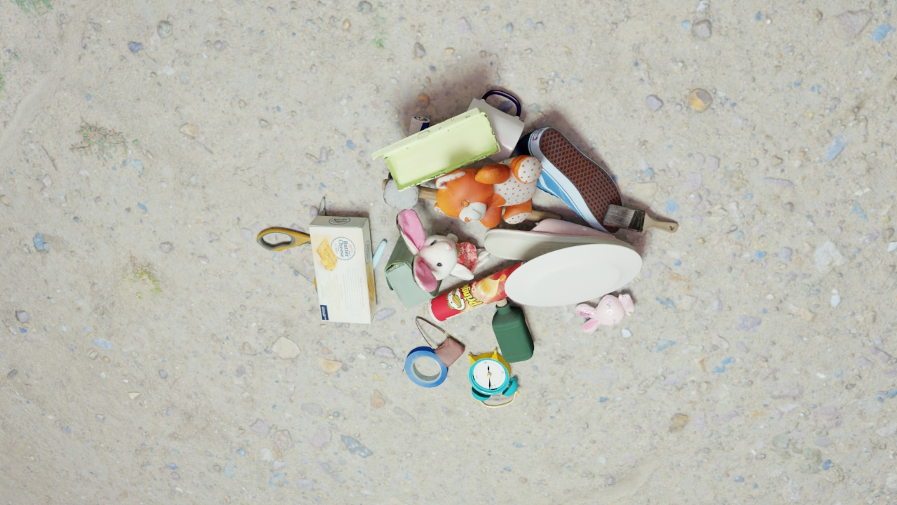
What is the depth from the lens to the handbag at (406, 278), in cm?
120.6
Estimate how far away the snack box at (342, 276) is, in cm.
124.6
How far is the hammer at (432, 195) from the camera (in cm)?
115.6
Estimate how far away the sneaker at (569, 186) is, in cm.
112.1
